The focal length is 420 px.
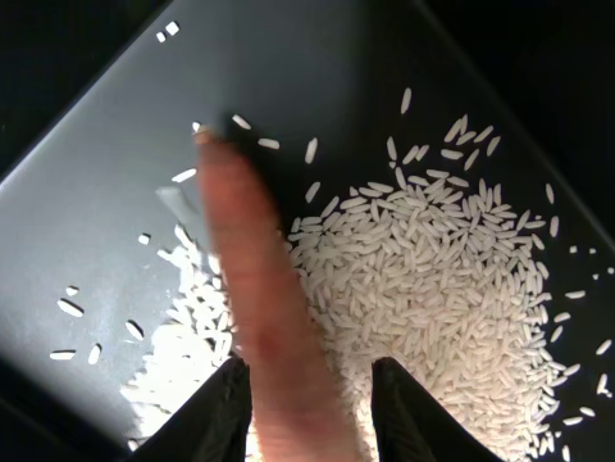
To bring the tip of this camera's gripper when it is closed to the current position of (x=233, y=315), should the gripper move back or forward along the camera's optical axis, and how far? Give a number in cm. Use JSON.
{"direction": "forward", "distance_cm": 1.8}

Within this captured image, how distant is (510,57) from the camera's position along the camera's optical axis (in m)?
0.112

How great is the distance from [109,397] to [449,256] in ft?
0.372

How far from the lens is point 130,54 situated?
0.110 m

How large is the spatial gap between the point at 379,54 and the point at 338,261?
0.197 ft

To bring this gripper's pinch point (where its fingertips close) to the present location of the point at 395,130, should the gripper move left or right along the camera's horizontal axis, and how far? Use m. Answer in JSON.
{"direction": "right", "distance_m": 0.027}

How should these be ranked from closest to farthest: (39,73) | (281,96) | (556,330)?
1. (39,73)
2. (281,96)
3. (556,330)

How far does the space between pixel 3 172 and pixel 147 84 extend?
0.046m

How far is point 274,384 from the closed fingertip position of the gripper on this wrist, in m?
0.017

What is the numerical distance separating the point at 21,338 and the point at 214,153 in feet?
0.261

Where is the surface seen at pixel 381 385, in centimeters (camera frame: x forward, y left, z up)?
(8.5, -1.5, -3.2)

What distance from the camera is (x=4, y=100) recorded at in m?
0.093

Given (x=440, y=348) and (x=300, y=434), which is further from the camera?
(x=440, y=348)

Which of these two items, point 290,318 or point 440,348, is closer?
point 290,318

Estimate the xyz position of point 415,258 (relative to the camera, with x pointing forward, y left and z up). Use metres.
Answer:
(0.128, -0.033, -0.008)

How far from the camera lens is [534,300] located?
134 millimetres

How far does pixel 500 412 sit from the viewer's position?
0.140 metres

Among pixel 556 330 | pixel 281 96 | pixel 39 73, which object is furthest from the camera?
pixel 556 330

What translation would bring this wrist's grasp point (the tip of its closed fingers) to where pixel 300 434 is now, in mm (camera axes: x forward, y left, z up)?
(16, 1, -21)

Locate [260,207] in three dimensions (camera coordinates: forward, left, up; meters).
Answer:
(0.114, 0.013, 0.006)

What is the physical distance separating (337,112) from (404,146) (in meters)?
0.022

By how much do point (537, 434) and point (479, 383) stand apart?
32mm

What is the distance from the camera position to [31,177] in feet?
0.372

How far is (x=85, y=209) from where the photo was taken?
11.6cm

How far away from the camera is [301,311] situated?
0.379 ft

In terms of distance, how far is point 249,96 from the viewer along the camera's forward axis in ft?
0.377

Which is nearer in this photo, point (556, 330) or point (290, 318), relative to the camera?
point (290, 318)
